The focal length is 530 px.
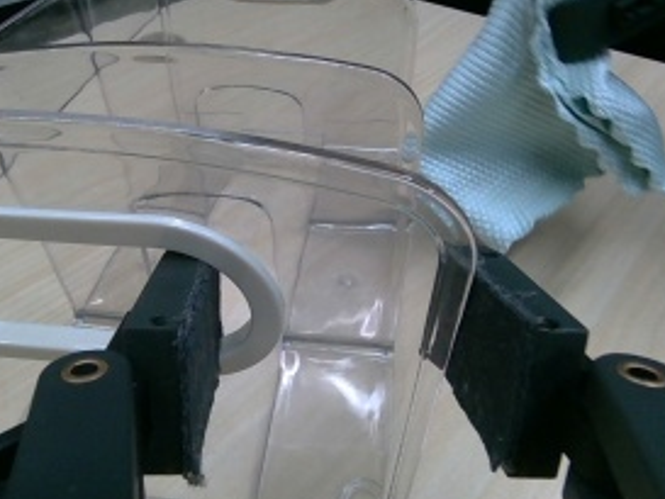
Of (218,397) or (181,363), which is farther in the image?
(218,397)

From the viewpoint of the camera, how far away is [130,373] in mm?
63

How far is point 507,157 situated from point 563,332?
0.650 feet

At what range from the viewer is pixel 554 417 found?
7.5 centimetres

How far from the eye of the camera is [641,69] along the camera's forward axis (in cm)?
44.3

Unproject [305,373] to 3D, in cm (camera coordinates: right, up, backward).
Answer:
(-1.2, -5.1, -21.8)

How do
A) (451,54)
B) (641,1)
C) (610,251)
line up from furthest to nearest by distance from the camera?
(451,54) → (610,251) → (641,1)

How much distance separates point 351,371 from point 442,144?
11.6cm

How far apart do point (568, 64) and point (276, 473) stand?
0.188 meters

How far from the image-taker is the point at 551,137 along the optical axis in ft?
0.800

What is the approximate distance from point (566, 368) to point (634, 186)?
18.7 centimetres

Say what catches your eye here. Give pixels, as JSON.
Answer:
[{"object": "clear organizer", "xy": [132, 171]}]

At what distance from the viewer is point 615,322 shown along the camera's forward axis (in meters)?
0.249

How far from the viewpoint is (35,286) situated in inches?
9.84

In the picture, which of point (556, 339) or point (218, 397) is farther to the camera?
point (218, 397)

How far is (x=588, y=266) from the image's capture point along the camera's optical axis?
0.275m

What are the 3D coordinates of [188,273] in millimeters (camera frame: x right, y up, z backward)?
(-23, -4, -82)

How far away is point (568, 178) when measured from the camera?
25.9 centimetres
